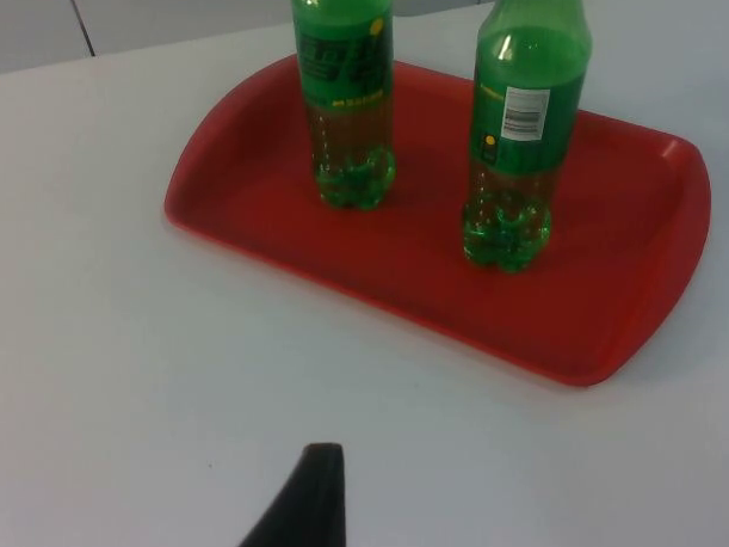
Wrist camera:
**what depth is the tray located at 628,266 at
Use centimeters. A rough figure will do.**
51 centimeters.

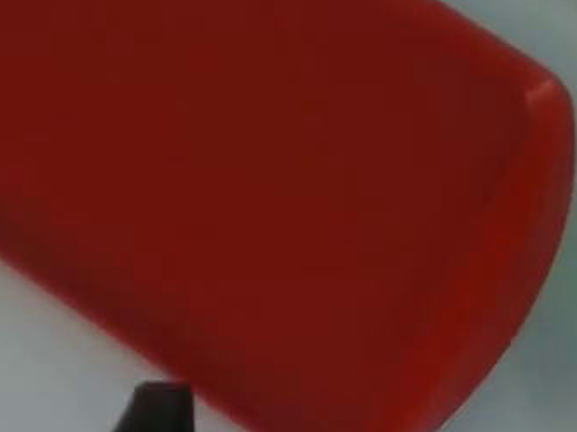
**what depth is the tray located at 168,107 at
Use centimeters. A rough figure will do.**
53 centimeters.

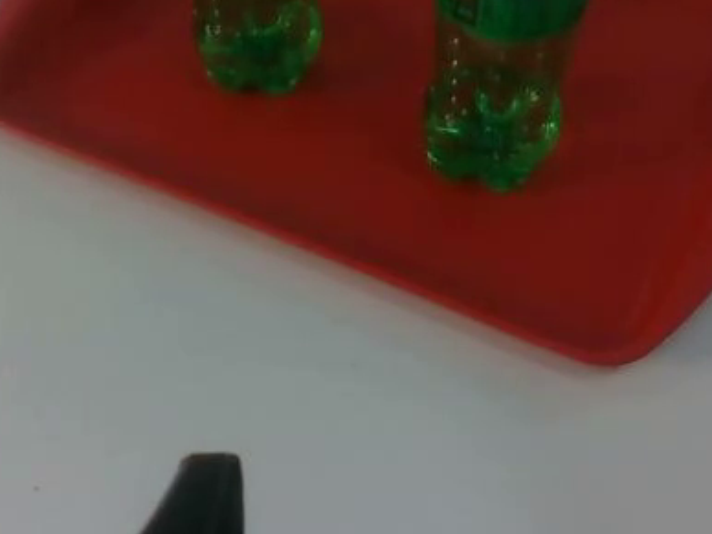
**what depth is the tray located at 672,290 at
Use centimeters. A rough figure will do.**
47 centimeters.

